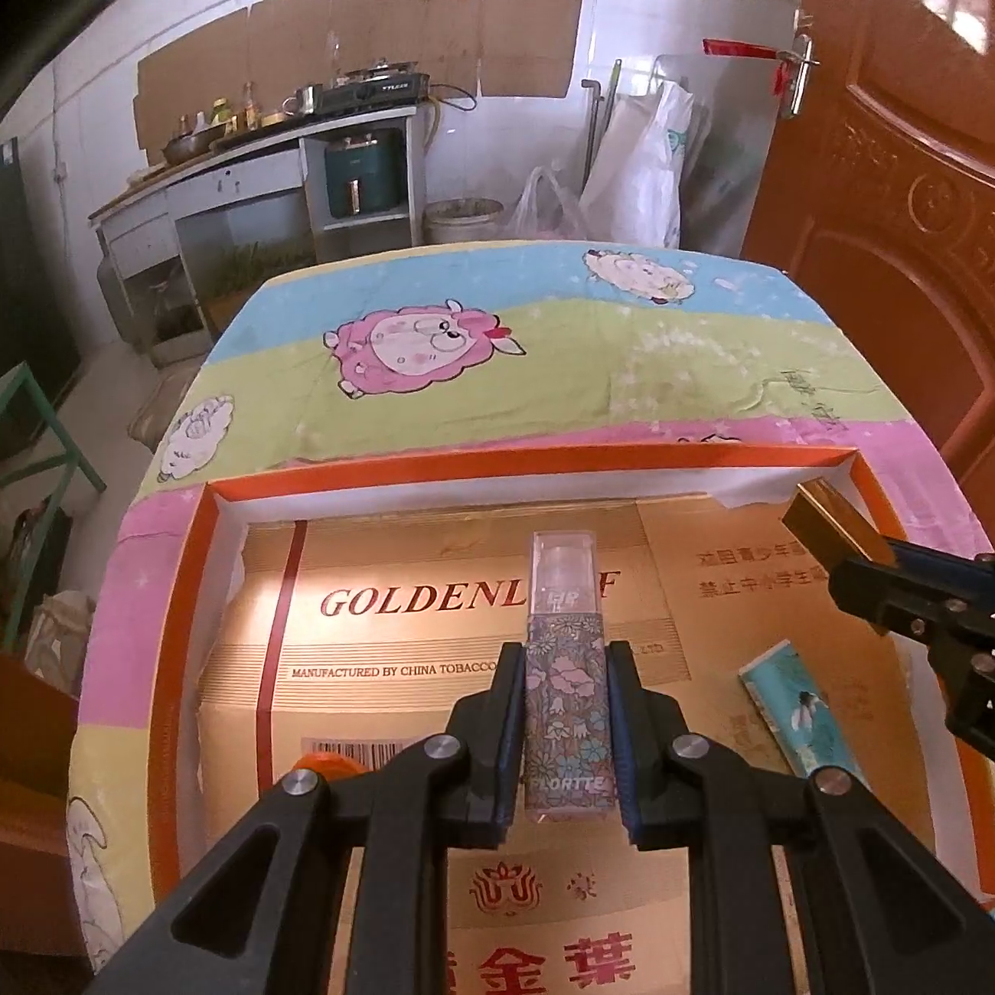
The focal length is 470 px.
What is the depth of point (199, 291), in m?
1.098
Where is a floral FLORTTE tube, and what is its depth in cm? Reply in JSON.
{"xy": [570, 775], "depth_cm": 9.1}
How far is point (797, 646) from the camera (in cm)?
16.7
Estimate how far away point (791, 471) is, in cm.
20.1
